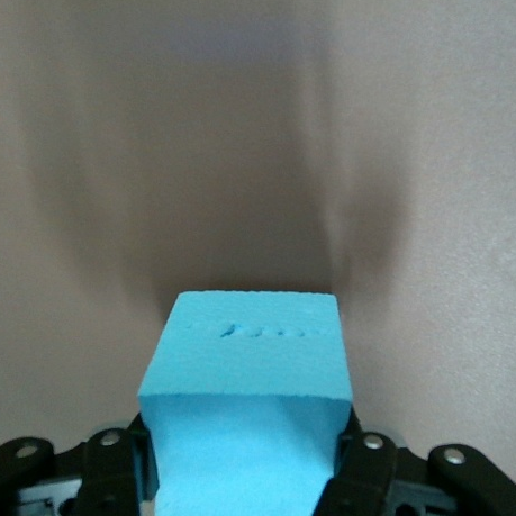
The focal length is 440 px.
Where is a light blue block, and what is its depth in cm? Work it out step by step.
Location: (246, 395)
Endpoints: (141, 403), (351, 403)
Span in pixels = 351 - 141 = 210 px
Actual span ≈ 5.6 cm
Depth = focal length · actual span / span in pixels = 440 · 5.6 / 210 = 11.7 cm
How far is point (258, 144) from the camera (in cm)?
15.6
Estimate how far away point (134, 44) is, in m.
0.153
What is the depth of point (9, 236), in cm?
18.9
